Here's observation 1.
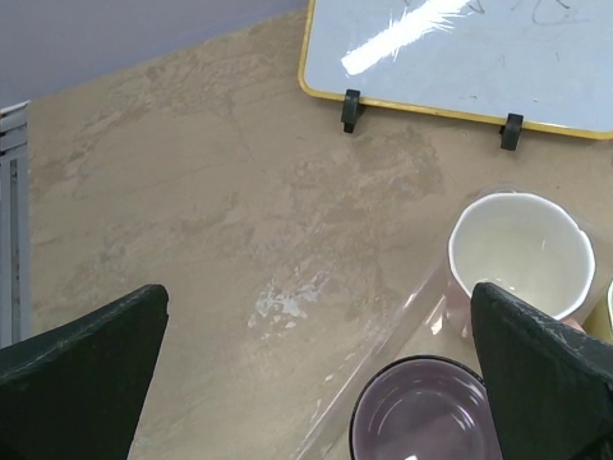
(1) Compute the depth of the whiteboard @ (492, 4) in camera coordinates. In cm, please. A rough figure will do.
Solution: 42 cm.
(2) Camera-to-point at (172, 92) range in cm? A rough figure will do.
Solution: 55 cm.
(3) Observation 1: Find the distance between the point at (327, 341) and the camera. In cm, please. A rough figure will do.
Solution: 39 cm.
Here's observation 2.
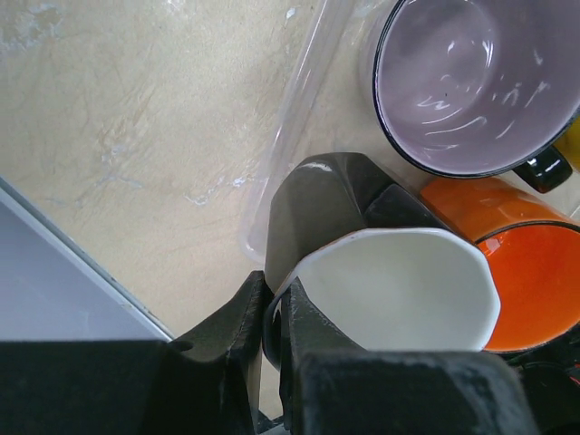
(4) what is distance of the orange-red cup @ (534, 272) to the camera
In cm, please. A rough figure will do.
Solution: 22 cm.
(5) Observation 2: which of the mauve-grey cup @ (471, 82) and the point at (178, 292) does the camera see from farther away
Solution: The point at (178, 292).
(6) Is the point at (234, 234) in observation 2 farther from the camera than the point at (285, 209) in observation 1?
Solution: No.
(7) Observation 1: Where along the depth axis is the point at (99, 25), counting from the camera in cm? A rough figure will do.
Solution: 55 cm.
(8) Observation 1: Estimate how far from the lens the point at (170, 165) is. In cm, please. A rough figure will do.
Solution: 51 cm.
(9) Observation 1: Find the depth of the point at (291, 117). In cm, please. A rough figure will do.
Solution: 51 cm.
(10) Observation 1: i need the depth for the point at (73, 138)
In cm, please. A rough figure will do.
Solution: 55 cm.
